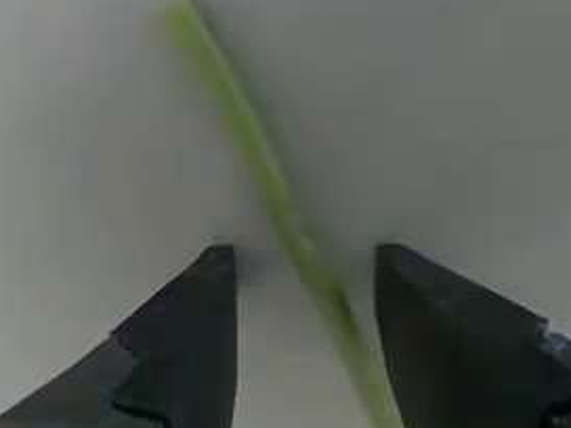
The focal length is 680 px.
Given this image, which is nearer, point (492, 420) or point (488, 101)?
point (492, 420)

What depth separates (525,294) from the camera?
121 millimetres

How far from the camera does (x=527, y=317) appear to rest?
0.260 ft

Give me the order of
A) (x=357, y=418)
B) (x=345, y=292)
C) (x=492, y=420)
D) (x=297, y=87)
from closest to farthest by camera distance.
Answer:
(x=492, y=420) < (x=297, y=87) < (x=345, y=292) < (x=357, y=418)

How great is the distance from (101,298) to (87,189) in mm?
22

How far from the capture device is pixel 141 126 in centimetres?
9.3

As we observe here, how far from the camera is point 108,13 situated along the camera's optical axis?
0.083m

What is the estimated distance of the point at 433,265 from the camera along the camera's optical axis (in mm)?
95

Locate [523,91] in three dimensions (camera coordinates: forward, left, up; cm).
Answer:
(9.7, -3.3, 1.7)

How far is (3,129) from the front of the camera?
0.091 m

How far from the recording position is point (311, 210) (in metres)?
0.105

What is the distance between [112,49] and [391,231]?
0.052 meters

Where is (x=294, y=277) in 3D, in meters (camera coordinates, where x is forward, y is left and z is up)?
(0.113, -0.001, -0.010)

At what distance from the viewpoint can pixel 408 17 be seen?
0.088 metres

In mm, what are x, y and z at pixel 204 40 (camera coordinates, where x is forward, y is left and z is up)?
(87, 11, 23)

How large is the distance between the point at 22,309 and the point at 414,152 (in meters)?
0.068

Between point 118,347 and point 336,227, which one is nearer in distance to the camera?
point 118,347

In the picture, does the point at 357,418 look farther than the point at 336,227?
Yes

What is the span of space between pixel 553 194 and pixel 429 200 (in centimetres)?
2.0

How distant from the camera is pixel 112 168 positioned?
0.097 meters

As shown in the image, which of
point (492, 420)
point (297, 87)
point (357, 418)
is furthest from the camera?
point (357, 418)

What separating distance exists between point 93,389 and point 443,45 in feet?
0.203
